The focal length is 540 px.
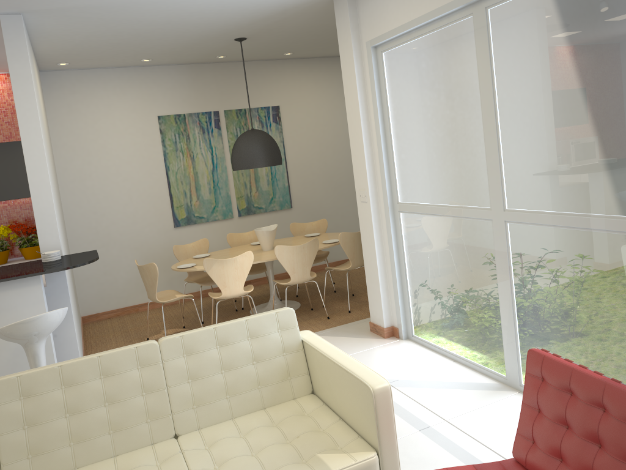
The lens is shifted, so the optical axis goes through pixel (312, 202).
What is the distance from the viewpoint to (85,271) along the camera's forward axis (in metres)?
6.90

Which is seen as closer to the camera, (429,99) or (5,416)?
(5,416)

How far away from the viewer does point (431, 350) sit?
15.2 feet

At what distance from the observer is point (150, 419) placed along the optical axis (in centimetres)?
277

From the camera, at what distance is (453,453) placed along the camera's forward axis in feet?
10.2

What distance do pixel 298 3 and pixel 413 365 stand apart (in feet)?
11.1

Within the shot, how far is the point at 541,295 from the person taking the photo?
344 centimetres

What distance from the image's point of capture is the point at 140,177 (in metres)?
7.13

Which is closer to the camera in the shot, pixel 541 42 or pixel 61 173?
pixel 541 42

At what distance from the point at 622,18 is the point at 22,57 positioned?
166 inches

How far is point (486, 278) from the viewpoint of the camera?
3893 millimetres

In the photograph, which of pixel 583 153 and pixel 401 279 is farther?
pixel 401 279

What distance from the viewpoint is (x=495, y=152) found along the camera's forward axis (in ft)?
11.8

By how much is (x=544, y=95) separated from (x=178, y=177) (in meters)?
5.21

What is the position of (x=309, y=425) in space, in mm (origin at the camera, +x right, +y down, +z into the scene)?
(-17, 1130, 2750)

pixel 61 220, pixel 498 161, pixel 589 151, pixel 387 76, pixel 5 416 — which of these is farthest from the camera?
pixel 61 220

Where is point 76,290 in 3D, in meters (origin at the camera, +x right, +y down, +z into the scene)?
(-2.96, 1.09, 6.75)

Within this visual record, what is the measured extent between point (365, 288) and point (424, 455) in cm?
382

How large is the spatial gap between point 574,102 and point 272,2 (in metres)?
2.94

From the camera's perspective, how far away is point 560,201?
3.20 m

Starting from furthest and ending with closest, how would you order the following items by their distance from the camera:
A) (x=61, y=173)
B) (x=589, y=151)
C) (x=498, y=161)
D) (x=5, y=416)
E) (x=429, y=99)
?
1. (x=61, y=173)
2. (x=429, y=99)
3. (x=498, y=161)
4. (x=589, y=151)
5. (x=5, y=416)

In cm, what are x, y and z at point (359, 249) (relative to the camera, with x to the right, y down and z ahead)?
(52, 52, 611)

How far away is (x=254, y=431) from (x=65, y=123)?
5315 millimetres
